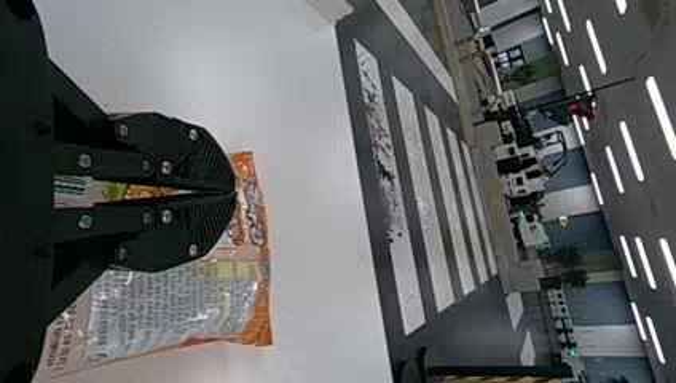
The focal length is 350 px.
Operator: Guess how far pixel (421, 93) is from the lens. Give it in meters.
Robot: 4.24 m
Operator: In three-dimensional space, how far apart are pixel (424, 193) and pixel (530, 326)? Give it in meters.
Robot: 6.22 m
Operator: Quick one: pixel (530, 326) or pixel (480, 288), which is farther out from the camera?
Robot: Pixel (530, 326)
